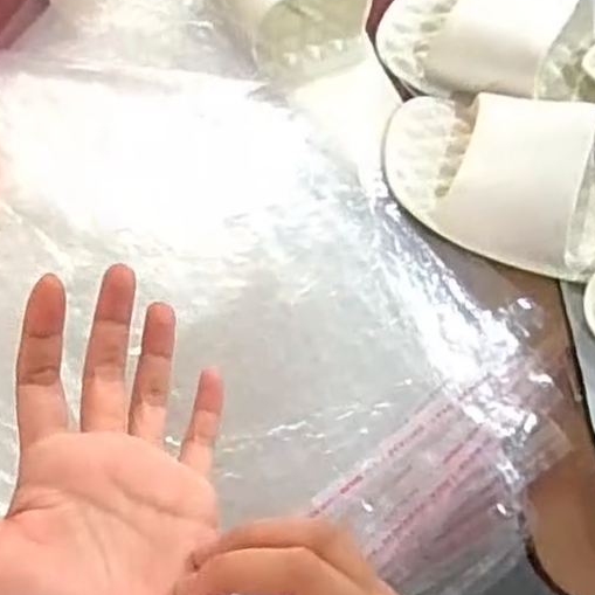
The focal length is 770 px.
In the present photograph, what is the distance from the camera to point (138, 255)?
1.500ft

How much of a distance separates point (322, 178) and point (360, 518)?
213 mm

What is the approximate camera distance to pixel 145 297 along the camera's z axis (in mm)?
448

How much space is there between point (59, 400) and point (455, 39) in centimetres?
35.8

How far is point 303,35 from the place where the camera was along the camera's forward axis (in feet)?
1.792

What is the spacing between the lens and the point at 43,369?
0.285 metres

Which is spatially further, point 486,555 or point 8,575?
point 486,555

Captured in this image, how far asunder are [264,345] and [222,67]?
0.632 feet

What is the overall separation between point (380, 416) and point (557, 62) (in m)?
0.277

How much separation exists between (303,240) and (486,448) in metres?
0.163

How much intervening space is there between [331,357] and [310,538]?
0.622ft

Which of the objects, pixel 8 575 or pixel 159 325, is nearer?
pixel 8 575

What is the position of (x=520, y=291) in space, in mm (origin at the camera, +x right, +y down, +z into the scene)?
(140, -2, 496)

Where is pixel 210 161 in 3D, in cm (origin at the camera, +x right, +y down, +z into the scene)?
(-5.4, -8.2, 48.9)

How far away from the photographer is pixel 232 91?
1.672 feet

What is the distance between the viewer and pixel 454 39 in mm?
517

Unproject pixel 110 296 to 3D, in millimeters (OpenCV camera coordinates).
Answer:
(-76, 0, 311)

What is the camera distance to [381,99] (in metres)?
0.532

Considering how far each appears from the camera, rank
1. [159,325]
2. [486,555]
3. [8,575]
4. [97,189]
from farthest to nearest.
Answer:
[97,189] → [486,555] → [159,325] → [8,575]

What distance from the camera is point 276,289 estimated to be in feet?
1.503

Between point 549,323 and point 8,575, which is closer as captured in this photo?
point 8,575

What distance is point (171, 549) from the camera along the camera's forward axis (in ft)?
0.899

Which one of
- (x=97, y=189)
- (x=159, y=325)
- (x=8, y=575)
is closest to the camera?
(x=8, y=575)
